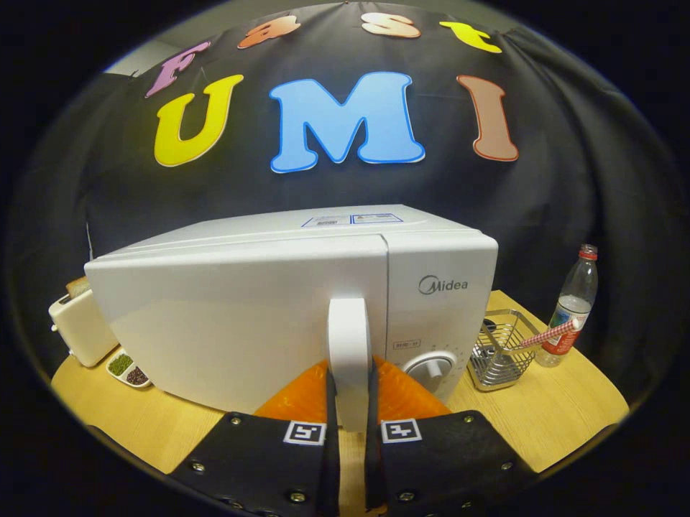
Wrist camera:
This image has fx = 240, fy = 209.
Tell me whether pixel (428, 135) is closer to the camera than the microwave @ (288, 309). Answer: no
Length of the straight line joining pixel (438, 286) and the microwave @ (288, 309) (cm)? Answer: 8.6 cm
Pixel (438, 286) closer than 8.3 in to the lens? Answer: yes
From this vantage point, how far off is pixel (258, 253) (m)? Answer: 0.122 m
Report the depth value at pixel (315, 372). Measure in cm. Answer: 11.6 cm
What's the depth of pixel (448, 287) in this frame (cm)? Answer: 12.4 cm
